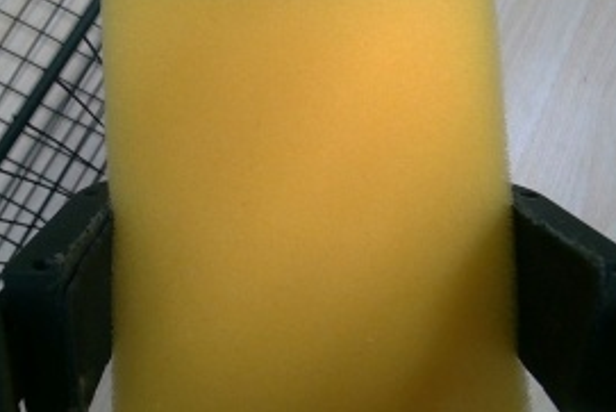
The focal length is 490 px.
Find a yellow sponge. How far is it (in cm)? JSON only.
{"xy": [305, 199], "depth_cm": 7.9}
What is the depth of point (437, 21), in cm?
8.1
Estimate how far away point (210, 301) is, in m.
0.079
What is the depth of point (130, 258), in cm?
8.0
